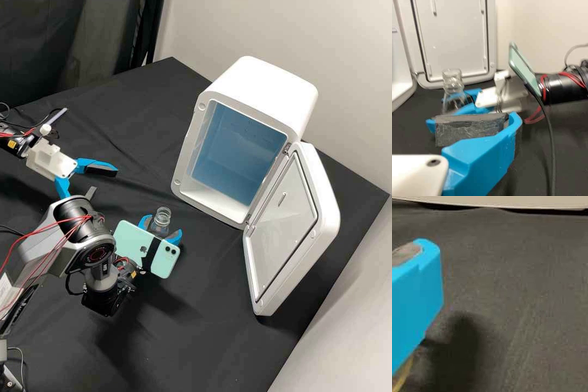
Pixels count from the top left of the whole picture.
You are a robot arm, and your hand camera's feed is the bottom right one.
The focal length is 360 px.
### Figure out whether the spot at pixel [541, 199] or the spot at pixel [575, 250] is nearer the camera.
The spot at pixel [575, 250].

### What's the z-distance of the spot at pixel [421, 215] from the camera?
322 mm.

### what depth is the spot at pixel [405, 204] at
337 mm.

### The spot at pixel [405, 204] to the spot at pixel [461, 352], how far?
190 mm.

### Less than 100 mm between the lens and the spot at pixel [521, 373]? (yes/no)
No.

